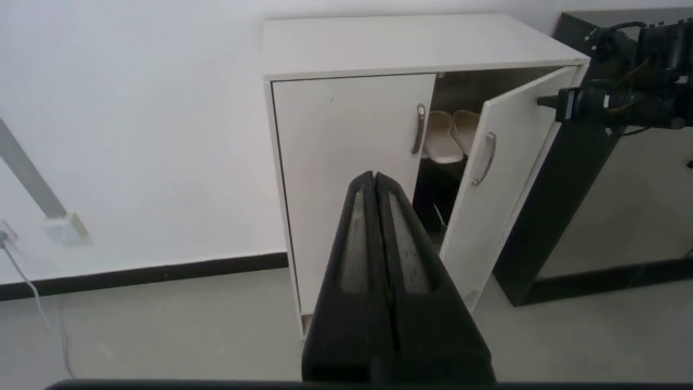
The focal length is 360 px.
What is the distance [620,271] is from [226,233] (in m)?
1.355

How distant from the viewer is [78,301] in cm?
120.4

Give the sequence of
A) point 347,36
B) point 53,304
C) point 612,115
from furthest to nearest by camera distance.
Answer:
point 53,304, point 347,36, point 612,115

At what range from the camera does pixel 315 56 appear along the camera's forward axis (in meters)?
0.597

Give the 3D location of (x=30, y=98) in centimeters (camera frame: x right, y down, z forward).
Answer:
(-72.6, -23.5, 81.1)

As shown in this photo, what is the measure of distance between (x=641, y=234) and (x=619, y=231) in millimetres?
98

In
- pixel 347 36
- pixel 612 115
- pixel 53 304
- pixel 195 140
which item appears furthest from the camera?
pixel 53 304

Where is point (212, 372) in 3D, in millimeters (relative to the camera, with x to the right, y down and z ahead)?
(-397, 516, 1054)

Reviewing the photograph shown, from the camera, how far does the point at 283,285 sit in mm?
1270

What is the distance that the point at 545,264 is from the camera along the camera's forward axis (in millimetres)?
1076

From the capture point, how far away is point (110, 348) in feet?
3.611

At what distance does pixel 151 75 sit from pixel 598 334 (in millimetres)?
1551

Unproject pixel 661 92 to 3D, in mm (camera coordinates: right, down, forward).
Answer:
(420, -143, 467)

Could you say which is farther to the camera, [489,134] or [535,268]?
[535,268]

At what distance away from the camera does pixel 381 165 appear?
0.700m

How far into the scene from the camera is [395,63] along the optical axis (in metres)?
0.583

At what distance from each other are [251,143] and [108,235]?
0.567 metres

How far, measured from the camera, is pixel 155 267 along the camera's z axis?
4.017 ft

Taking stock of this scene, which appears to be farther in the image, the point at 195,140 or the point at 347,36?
the point at 195,140

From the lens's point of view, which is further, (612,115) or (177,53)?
(177,53)

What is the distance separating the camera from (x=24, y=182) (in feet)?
3.015

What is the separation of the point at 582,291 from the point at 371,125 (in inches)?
44.11

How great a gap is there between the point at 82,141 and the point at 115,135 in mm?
81
